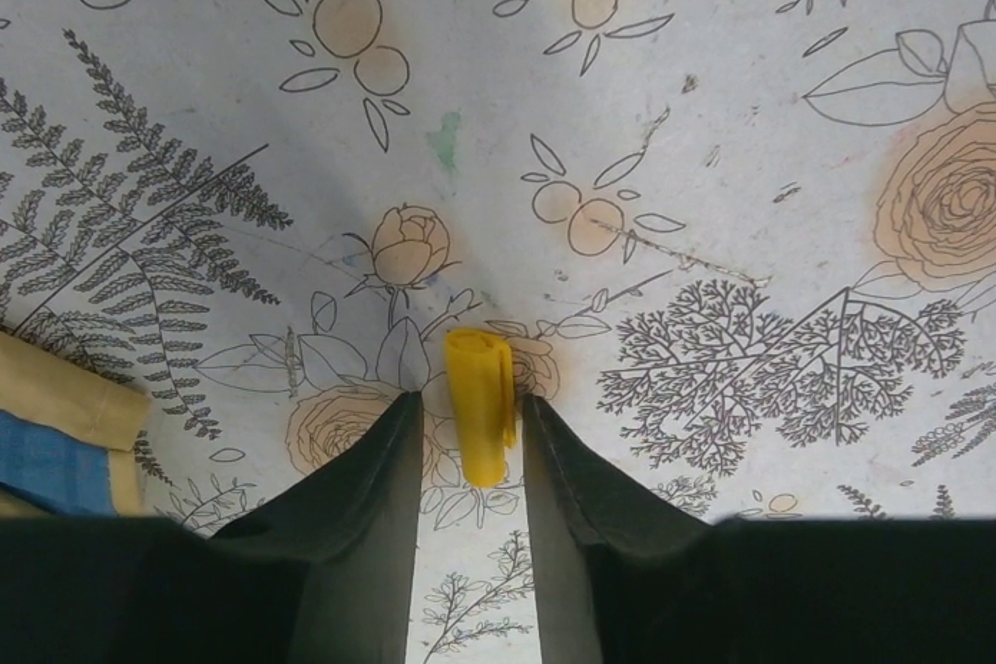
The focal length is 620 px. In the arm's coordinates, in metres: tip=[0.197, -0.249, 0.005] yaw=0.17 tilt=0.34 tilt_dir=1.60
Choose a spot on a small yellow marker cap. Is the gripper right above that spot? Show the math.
Small yellow marker cap: pixel (480, 406)
Spot straight below the gripper: (475, 403)
Error right in the picture ≈ 0.001 m
Error up in the picture ≈ 0.003 m
Picture right, in the arm's axes = (cos(yaw), sin(yaw)) = (cos(0.17), sin(0.17)) = (0.986, 0.169)
Picture up, in the arm's axes = (-sin(yaw), cos(yaw)) = (-0.169, 0.986)
Move = error right × picture right + error up × picture up = 0.001 × (0.986, 0.169) + 0.003 × (-0.169, 0.986) = (0.000, 0.003) m
Target = tip + move = (0.197, -0.249) + (0.000, 0.003) = (0.197, -0.246) m
Length of the move = √(0.000² + 0.003²) = 0.003 m
Lined up (within 0.02 m)? 0.003 < 0.02, so yes
